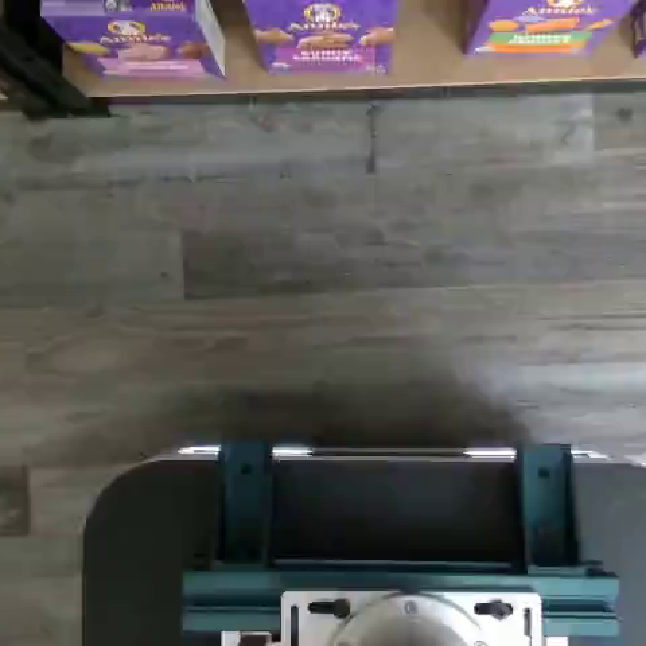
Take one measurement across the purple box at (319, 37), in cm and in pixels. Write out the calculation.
Actual span ≈ 13.7 cm
Edge pixels: (256, 37), (393, 37)
Span in pixels = 393 - 256 = 137 px
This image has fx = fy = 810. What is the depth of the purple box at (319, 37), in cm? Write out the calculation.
Distance from the camera = focal length × actual span / span in pixels = 810 × 13.7 / 137 = 81.0 cm
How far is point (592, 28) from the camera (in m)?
0.83
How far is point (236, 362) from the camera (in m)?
0.99
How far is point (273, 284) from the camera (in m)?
0.99
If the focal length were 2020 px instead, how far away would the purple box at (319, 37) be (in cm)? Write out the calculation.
Distance from the camera = focal length × actual span / span in pixels = 2020 × 13.7 / 137 = 202.0 cm
